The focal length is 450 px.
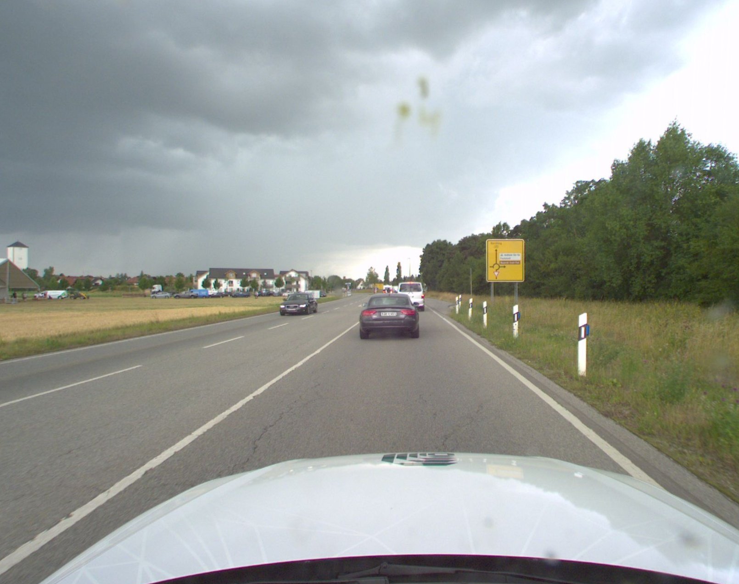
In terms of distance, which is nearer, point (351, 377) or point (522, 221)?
point (351, 377)

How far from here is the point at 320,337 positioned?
14806 millimetres

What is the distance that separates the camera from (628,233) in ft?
75.0

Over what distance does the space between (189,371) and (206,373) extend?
0.55 meters

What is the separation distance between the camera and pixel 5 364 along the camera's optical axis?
36.5ft

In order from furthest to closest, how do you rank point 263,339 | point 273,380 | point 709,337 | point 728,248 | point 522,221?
point 522,221, point 728,248, point 263,339, point 709,337, point 273,380

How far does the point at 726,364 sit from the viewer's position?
7456 millimetres

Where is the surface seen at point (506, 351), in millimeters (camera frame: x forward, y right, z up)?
(10196, 3251, -1373)

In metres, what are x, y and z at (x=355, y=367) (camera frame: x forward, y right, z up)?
(8.73, -0.23, -1.43)

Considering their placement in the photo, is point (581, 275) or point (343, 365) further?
point (581, 275)

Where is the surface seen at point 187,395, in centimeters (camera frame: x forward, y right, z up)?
(701, -268, -152)

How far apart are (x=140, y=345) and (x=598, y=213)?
2552 cm

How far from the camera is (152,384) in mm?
7960

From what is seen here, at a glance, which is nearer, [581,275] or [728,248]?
[728,248]

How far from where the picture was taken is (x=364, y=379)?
24.7 feet

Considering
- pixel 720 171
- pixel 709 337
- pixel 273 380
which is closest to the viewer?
pixel 273 380

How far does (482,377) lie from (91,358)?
972cm

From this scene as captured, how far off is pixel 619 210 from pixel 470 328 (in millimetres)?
13636

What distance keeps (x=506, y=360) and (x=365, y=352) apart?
340 centimetres

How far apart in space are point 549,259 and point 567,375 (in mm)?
33052

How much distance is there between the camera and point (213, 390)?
7.07 metres

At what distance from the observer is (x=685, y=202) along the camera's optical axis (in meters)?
21.7

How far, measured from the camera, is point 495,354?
31.8 ft
